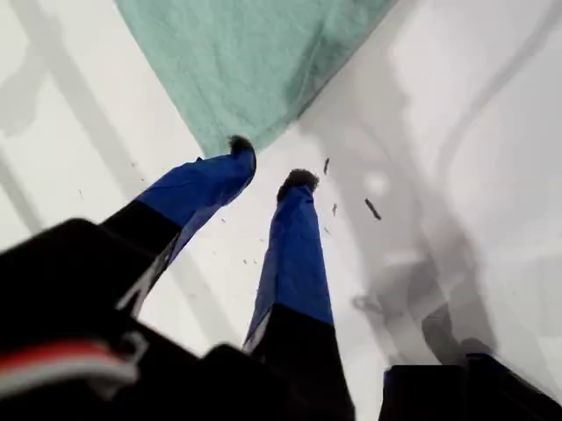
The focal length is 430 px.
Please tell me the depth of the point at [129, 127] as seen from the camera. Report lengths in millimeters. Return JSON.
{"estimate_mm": 335}
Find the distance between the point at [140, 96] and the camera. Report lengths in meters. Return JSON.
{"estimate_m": 0.319}
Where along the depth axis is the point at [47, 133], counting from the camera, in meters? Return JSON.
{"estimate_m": 0.369}
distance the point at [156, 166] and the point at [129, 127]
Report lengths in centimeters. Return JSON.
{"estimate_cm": 3.6}
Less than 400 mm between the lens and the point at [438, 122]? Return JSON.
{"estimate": true}
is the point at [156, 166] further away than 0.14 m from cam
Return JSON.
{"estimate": true}
